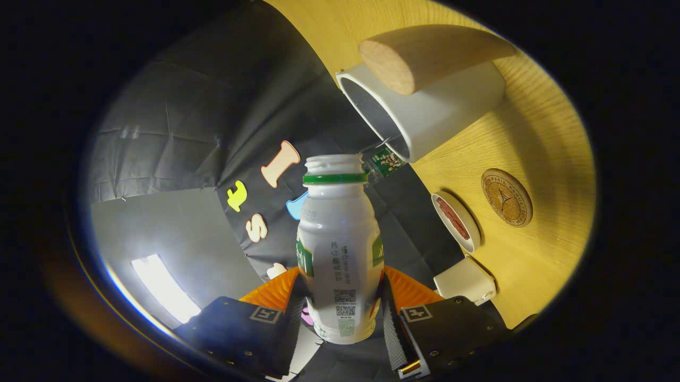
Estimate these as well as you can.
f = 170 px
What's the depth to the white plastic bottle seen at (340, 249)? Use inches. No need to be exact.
It's 3 inches away.
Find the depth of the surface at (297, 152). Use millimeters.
881 millimeters.
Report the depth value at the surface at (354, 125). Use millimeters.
Around 774 millimeters.
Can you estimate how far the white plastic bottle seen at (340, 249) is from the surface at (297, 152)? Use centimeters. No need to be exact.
It comes to 89 centimeters.
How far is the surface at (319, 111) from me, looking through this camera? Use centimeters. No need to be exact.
The depth is 80 centimeters.
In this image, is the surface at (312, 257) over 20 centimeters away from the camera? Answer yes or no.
No.
